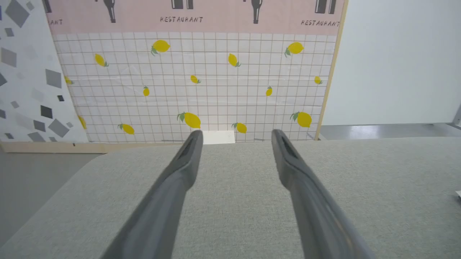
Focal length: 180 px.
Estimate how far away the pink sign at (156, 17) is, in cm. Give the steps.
Real size ≈ 123.7 cm
Endpoints: (47, 17), (340, 17)
Size in the image = 340 - 47 = 293 px
Distance from the camera = focal length · real size / size in the image = 180 · 123.7 / 293 = 76.0 cm
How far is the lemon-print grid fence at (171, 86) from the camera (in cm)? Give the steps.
Real size ≈ 123.8 cm
Endpoints: (69, 87), (325, 86)
Size in the image = √((325 - 69)² + (87 - 86)²) = 256 px
Distance from the camera = focal length · real size / size in the image = 180 · 123.8 / 256 = 87.0 cm
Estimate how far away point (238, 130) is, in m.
0.957
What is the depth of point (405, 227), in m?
0.217
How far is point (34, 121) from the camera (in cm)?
89.6
